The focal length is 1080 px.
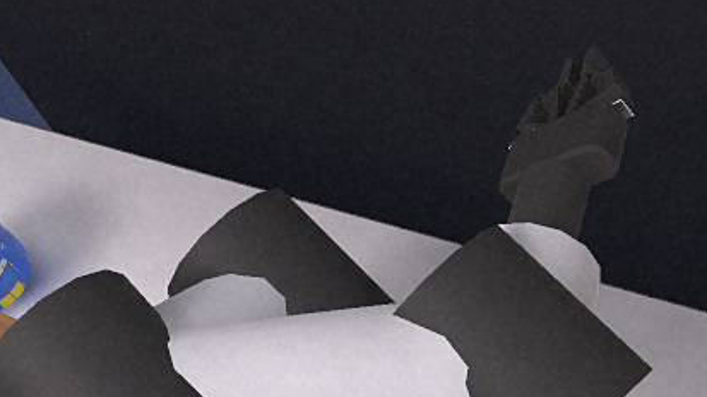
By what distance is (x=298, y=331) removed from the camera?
22.53 inches

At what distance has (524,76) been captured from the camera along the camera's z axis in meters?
1.077

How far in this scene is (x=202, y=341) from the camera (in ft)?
1.852

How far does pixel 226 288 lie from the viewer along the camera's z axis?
62.5 centimetres

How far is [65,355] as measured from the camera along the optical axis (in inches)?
21.13

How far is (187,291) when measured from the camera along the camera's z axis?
629 millimetres

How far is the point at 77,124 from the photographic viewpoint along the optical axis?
161.4 cm

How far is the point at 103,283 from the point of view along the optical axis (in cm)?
57.1

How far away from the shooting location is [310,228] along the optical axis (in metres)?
0.671
